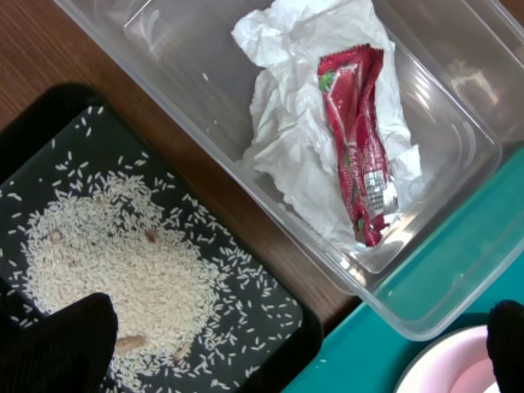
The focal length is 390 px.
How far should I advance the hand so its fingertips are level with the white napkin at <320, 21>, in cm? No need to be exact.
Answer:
24 centimetres
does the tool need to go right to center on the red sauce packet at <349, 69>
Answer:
yes
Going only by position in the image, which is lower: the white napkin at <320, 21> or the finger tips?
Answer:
the finger tips
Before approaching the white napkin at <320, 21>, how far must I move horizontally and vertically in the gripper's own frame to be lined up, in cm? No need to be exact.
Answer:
right 1 centimetre; up 5 centimetres
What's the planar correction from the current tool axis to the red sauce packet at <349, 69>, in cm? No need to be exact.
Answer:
right 3 centimetres; up 2 centimetres
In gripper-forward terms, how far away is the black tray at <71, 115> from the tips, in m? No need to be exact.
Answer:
0.22 metres
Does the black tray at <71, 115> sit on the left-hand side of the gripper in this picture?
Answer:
yes
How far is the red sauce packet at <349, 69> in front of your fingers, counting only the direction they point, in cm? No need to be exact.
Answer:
21 centimetres
